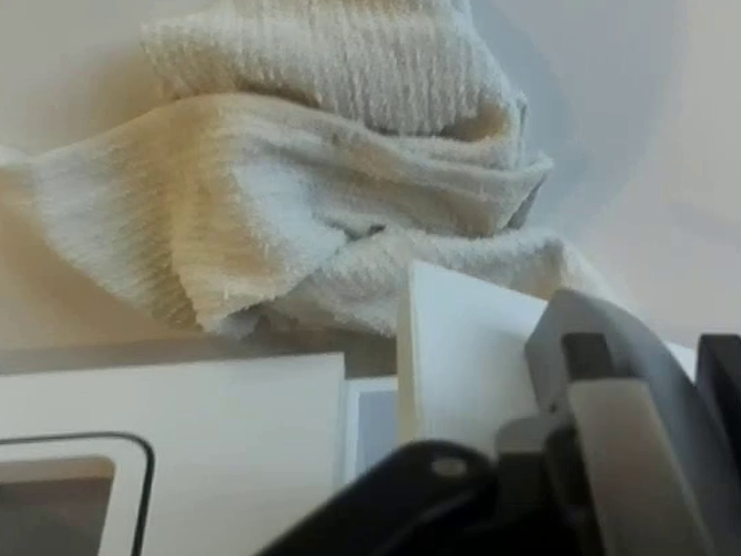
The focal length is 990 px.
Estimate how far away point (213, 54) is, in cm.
33.8
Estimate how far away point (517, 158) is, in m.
0.371
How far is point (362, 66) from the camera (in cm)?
33.9
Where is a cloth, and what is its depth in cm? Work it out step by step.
Position in the image: (324, 164)
Opposite edges: (91, 277), (513, 87)
Apparent size = √((513 - 91)² + (277 - 87)²) = 463 px
Actual size ≈ 17.5 cm
Distance = focal length × actual size / apparent size = 990 × 17.5 / 463 = 37.4 cm
